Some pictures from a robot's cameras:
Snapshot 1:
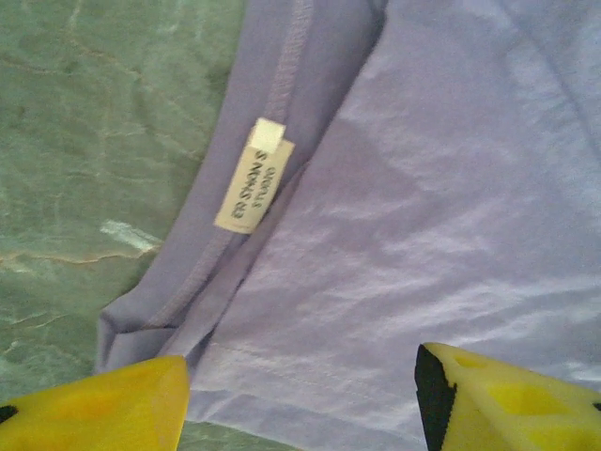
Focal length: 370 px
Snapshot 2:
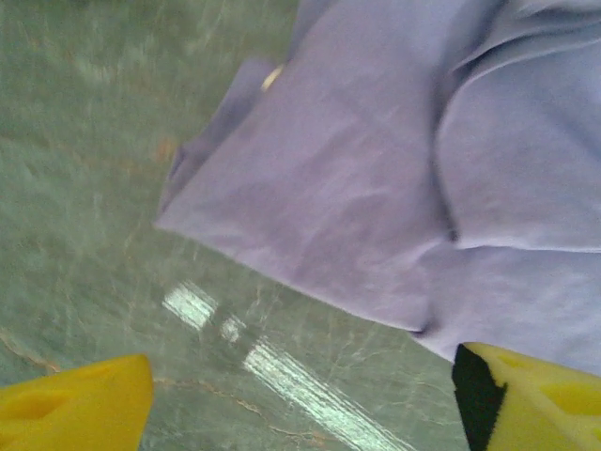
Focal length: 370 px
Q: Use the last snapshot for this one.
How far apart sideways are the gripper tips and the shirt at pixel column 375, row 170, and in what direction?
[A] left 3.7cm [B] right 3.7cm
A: B
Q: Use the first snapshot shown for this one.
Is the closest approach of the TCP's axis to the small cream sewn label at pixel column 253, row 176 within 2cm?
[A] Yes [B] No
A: B
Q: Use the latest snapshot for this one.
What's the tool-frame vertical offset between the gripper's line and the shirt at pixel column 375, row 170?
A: Up 1.8cm.
